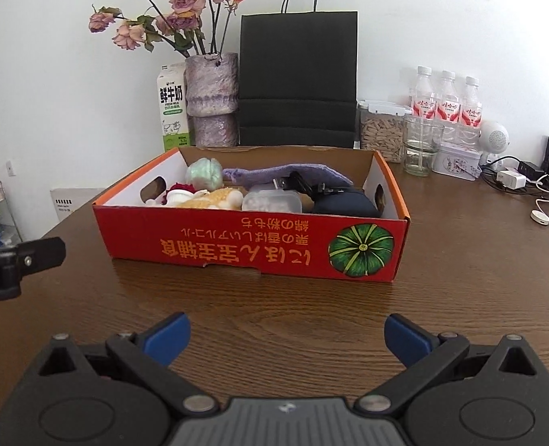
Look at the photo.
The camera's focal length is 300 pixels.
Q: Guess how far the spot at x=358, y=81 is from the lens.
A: 63.7 cm
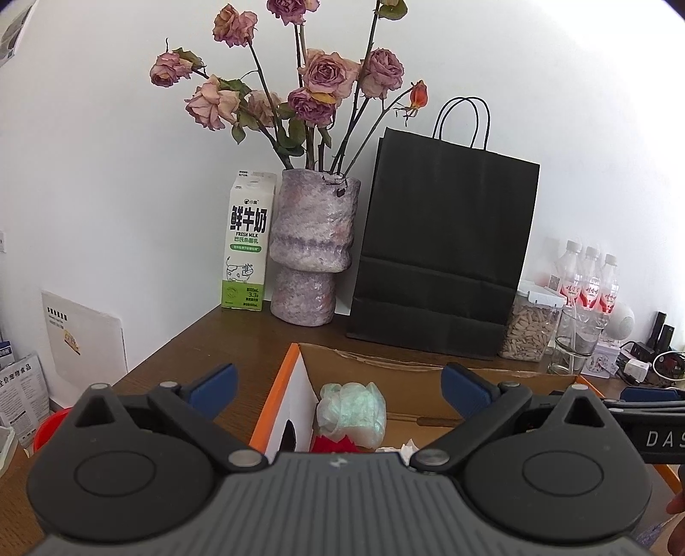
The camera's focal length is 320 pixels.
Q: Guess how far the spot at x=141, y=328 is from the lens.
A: 68.2 cm
